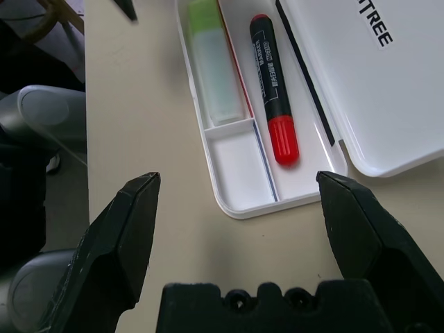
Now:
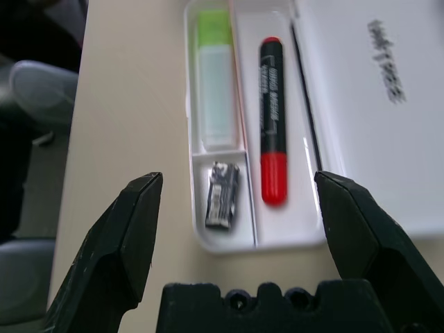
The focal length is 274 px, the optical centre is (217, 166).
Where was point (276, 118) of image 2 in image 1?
[276, 84]
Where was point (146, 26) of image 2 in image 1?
[140, 25]
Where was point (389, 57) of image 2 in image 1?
[374, 6]
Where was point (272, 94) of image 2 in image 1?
[269, 64]
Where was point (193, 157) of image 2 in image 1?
[205, 132]
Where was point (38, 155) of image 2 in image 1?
[48, 183]
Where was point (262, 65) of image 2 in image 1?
[255, 41]
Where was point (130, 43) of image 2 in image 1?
[128, 43]
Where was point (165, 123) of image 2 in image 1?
[173, 108]
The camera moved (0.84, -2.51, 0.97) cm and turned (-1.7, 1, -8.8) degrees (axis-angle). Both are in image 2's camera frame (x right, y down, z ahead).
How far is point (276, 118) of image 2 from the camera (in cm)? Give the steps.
In image 1: (276, 84)
Lens distortion: small
Corrected for the turn = (276, 84) rotated by (1.7, -1, 8.8) degrees = (284, 85)
Shift in y = 85 - 118 = -33 px
Pixels from centre = 85 - 166 = -81 px
Depth = (focal length · move down - pixels from centre · move ahead) / shift = (274 · (-2.51) - (-81) · 0.97) / (-33) = (-687.74 - (-78.57)) / (-33) = -609.17 / (-33) = 18.5 cm
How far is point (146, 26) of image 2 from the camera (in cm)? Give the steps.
In image 1: (140, 25)
Lens distortion: small
Corrected for the turn = (140, 25) rotated by (1.7, -1, 8.8) degrees = (157, 3)
Shift in y = 3 - 26 = -23 px
Pixels from centre = 3 - 166 = -163 px
Depth = (focal length · move down - pixels from centre · move ahead) / shift = (274 · (-2.51) - (-163) · 0.97) / (-23) = (-687.74 - (-158.11)) / (-23) = -529.63 / (-23) = 23.0 cm
